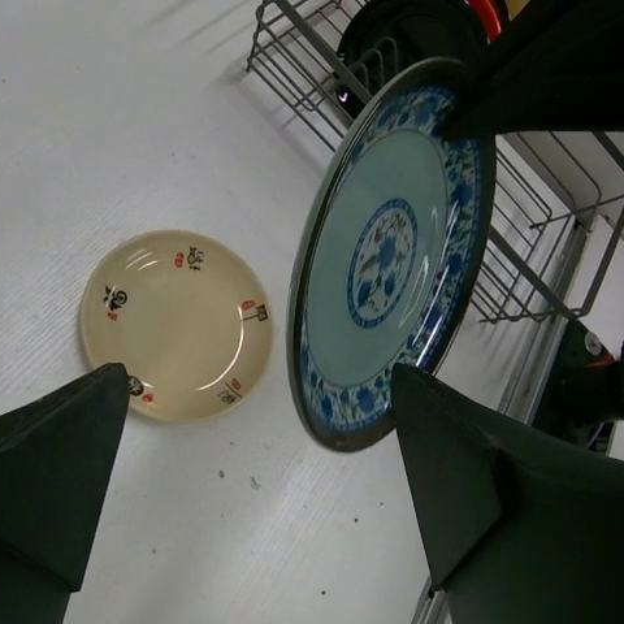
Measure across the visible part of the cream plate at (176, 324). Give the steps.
Physical span: about 14.8 cm
Opposite edges: (107, 256), (248, 393)
Apparent span = sqrt((248 - 107)^2 + (393 - 256)^2) = 197 px
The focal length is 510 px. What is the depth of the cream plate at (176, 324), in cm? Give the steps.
Depth = focal length * physical span / apparent span = 510 * 14.8 / 197 = 38.3 cm
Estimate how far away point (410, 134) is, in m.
0.189
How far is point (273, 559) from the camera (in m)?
0.383
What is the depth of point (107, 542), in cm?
33.8
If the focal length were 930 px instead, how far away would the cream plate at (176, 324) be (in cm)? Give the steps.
Depth = focal length * physical span / apparent span = 930 * 14.8 / 197 = 69.9 cm
